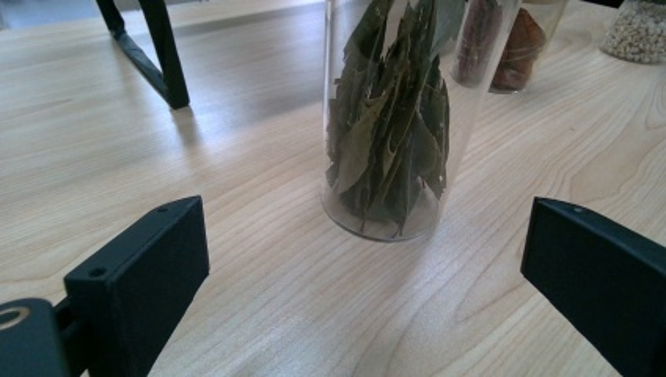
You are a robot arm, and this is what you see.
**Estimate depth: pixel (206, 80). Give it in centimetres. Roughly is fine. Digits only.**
34

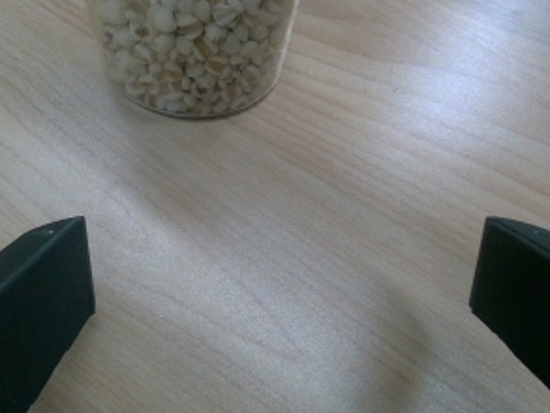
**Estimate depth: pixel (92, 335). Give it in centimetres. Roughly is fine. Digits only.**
10

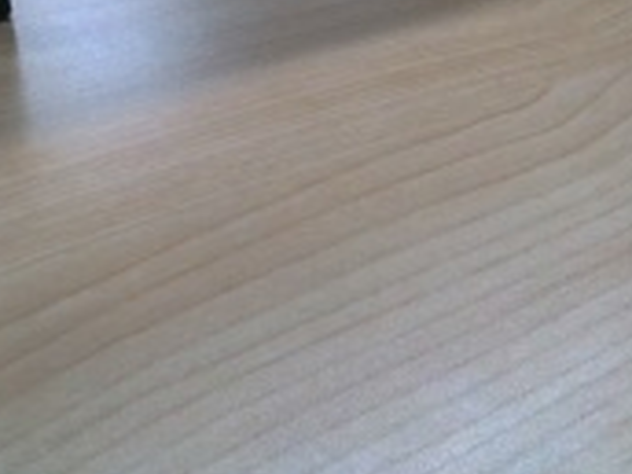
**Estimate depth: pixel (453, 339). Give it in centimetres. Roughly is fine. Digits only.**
21

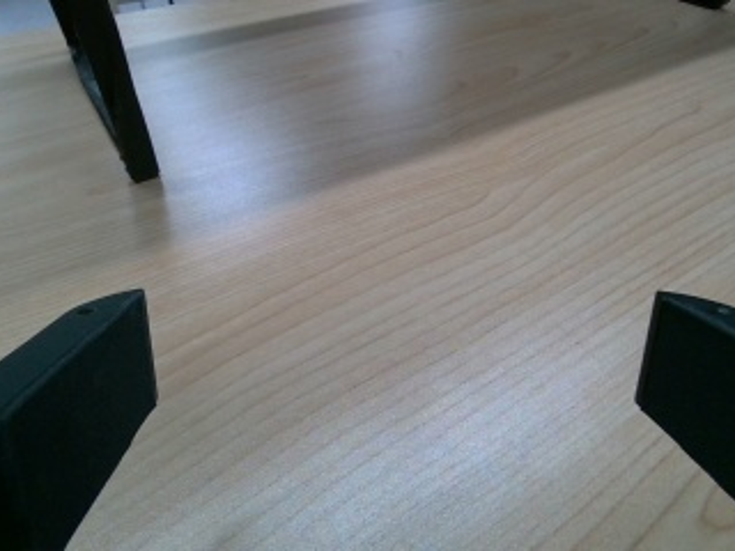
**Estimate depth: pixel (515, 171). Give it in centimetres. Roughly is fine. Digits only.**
30

